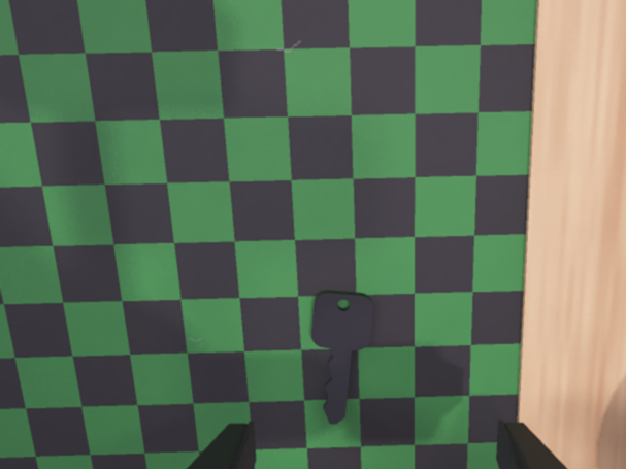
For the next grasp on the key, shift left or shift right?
left
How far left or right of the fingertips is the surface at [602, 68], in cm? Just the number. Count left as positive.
-6.5
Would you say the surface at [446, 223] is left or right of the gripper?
right
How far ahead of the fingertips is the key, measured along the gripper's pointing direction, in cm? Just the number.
3.2
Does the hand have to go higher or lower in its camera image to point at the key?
up
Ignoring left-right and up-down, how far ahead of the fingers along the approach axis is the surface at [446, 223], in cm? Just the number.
3.5
